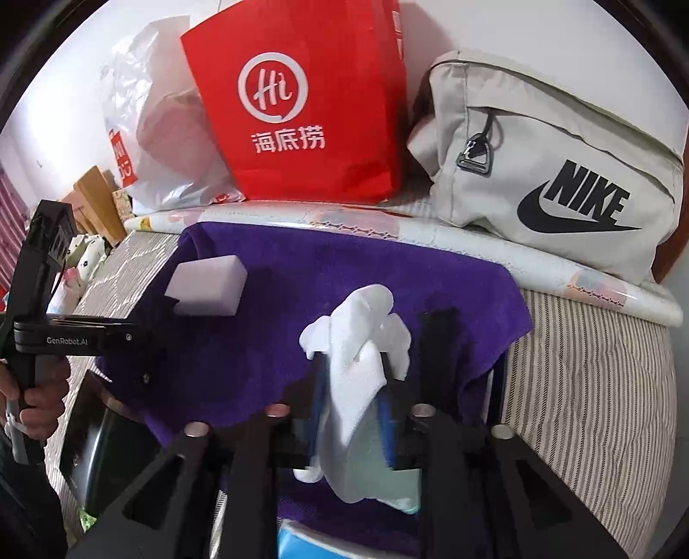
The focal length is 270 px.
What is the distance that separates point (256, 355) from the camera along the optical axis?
20.4cm

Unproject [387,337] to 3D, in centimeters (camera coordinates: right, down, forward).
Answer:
(1.8, 2.2, 12.7)

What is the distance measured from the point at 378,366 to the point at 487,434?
0.166 feet

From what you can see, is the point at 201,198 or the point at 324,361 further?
the point at 201,198

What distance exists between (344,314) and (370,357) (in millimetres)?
25

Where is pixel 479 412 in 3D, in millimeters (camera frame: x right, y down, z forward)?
(84, 78, 145)

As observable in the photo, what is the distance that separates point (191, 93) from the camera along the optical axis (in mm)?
244

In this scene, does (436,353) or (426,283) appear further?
(426,283)

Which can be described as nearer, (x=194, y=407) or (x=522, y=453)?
(x=522, y=453)

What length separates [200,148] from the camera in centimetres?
29.5

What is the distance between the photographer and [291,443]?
0.070 m

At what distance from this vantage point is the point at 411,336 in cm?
19.6

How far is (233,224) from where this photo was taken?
26.2cm

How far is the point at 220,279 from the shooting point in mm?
213

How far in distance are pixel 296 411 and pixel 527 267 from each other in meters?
0.214

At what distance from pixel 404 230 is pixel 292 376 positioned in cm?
15.1

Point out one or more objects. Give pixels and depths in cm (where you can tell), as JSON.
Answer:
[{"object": "striped bed", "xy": [594, 387]}, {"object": "red paper bag", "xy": [302, 99], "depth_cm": 20.8}, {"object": "white sock", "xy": [360, 340], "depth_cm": 11.5}, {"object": "grey Nike bag", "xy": [547, 172], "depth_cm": 15.9}]

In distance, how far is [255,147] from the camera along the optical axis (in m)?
0.274
